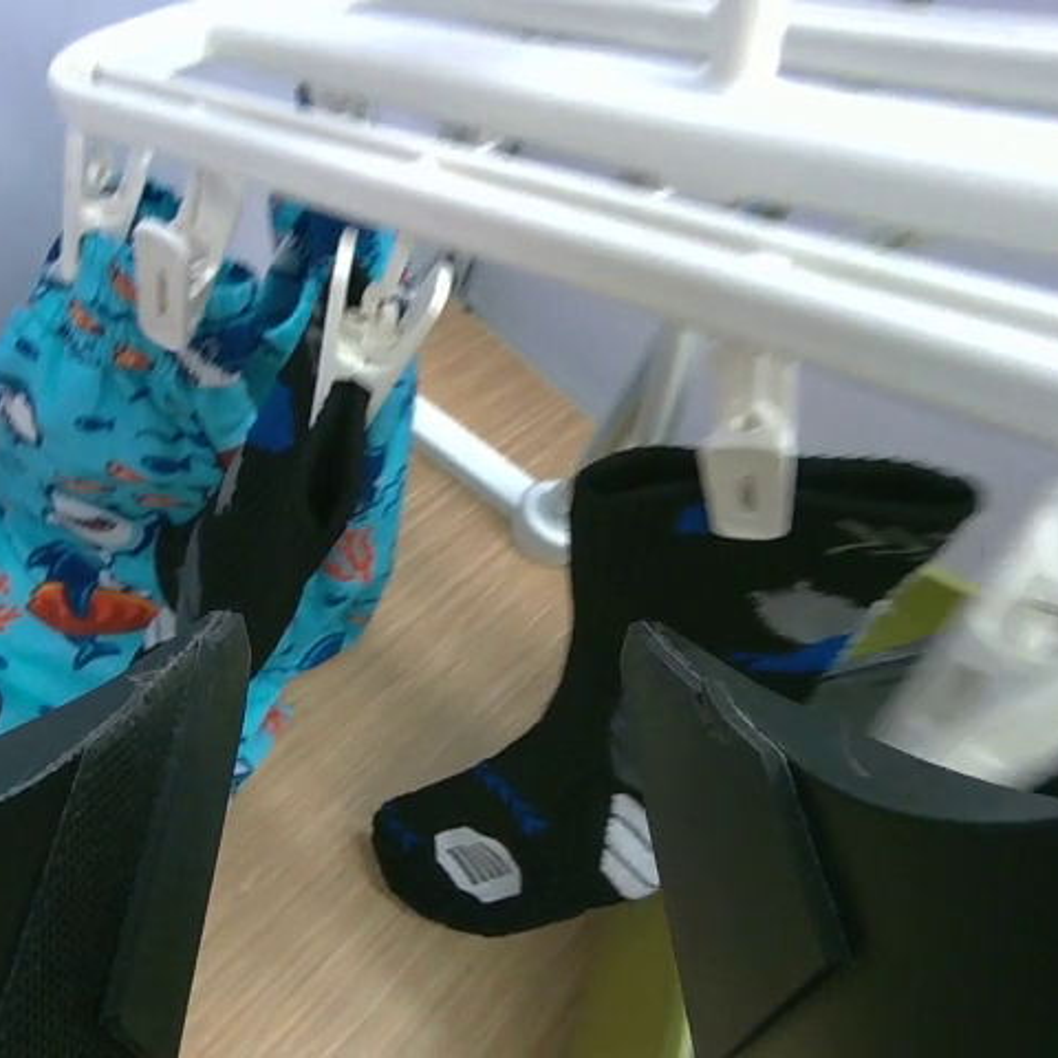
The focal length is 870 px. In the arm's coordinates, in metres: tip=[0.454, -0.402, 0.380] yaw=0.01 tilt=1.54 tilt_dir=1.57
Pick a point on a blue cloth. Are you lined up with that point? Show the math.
Blue cloth: pixel (78, 530)
Where the gripper would land if lowered straight down: (253, 1000)
Error right in the picture ≈ -0.116 m
Error up in the picture ≈ 0.179 m
Picture right, in the arm's axes = (cos(yaw), sin(yaw)) = (cos(0.01), sin(0.01)) = (1.000, 0.010)
Picture up, in the arm's axes = (-sin(yaw), cos(yaw)) = (-0.010, 1.000)
Move = error right * picture right + error up * picture up = -0.116 * (1.000, 0.010) + 0.179 * (-0.010, 1.000) = (-0.118, 0.178) m
Target = tip + move = (0.454, -0.402) + (-0.118, 0.178) = (0.336, -0.224) m
Length of the move = sqrt((-0.118)^2 + 0.178^2) = 0.214 m
Lined up (within 0.02 m)? 0.214 >= 0.02, so no
